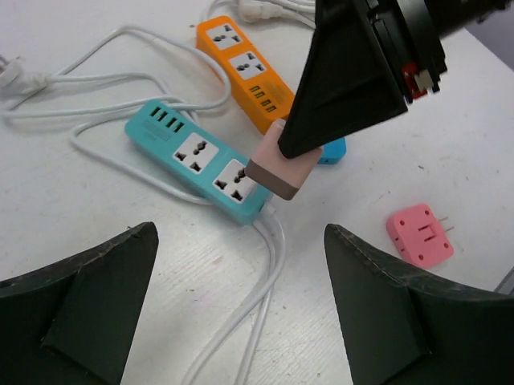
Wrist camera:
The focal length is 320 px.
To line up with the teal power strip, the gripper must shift left.
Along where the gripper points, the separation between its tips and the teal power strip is 14 cm.
